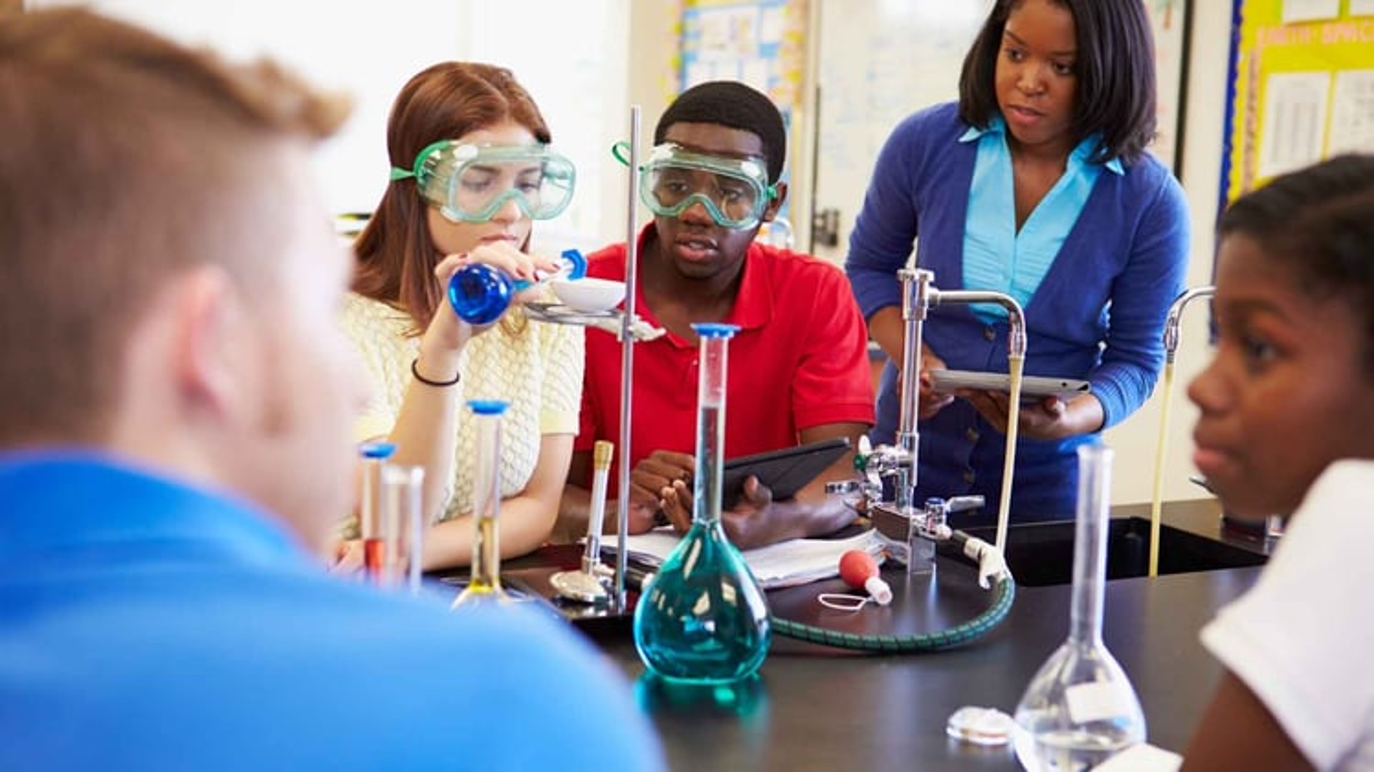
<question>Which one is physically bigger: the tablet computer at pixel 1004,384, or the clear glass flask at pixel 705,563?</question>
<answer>clear glass flask</answer>
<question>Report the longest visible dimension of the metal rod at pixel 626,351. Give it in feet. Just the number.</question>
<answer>1.8</answer>
